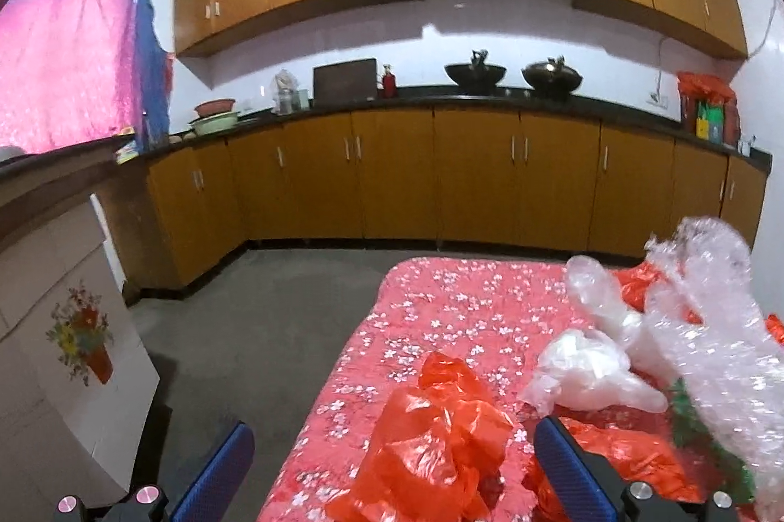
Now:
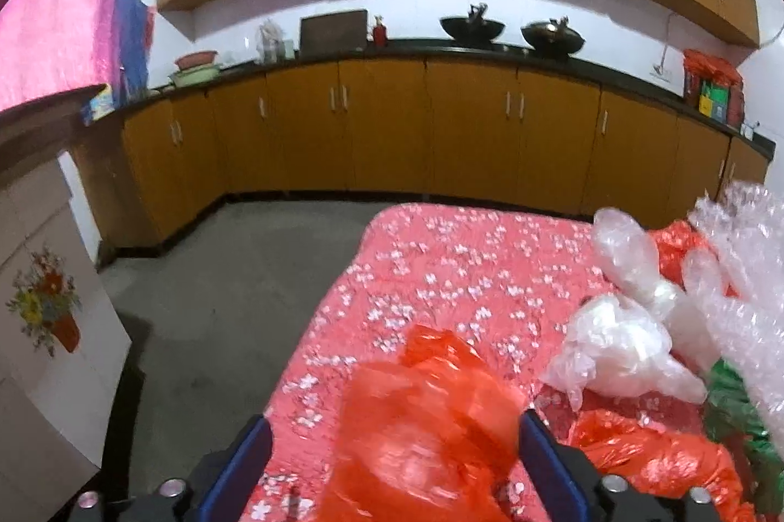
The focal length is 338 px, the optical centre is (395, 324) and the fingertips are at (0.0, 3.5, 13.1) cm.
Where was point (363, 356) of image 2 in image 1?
[381, 385]
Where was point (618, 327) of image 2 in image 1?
[578, 353]
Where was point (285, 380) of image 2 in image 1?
[318, 405]
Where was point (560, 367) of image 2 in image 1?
[532, 388]
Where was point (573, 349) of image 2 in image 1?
[541, 373]
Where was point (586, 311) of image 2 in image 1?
[553, 342]
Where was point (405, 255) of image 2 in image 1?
[414, 304]
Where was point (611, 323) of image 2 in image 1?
[572, 351]
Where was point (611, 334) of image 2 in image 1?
[571, 359]
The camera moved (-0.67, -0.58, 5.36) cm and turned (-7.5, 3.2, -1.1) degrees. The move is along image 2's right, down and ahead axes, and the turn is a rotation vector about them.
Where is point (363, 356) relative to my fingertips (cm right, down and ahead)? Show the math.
In image 1: (381, 385)
Lens distortion: too large to triangulate
Depth ≈ 19.3 cm
Right of the camera = (x - centre x) × depth / focal length = (363 - 395) × 19.3 / 338 = -1.8 cm
Down from the camera = (y - centre y) × depth / focal length = (356 - 324) × 19.3 / 338 = 1.8 cm
Offset = (right, down, depth) - fingertips = (-1.8, 1.8, 19.3) - (0.0, 3.5, 13.1) = (-1.8, -1.7, 6.2) cm
Between the fingers? no
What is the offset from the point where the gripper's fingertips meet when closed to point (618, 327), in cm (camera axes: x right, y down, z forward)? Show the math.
In image 1: (578, 353)
Lens distortion: too large to triangulate
Depth ≈ 14.0 cm
Right of the camera ≈ 11.0 cm
Down from the camera ≈ 0.1 cm
Offset = (right, down, depth) - fingertips = (11.0, 0.1, 14.0) - (0.0, 3.5, 13.1) = (11.0, -3.4, 0.9) cm
Between the fingers? no
